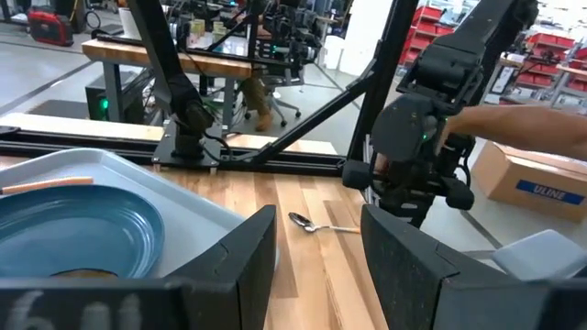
Report the distance the plate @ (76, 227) lies ahead of the fingertips along the gripper's heading.
Options: 26 cm | 47 cm
-> 26 cm
Tell me how far the end effector's fingertips are from the spoon @ (303, 221).
Options: 41 cm | 24 cm | 70 cm
-> 41 cm
Do I correct left or right to get aligned with the plate?
Options: left | right
-> left
To point my fingers straight at the plate, up or down in my image?
Options: up | down
-> down
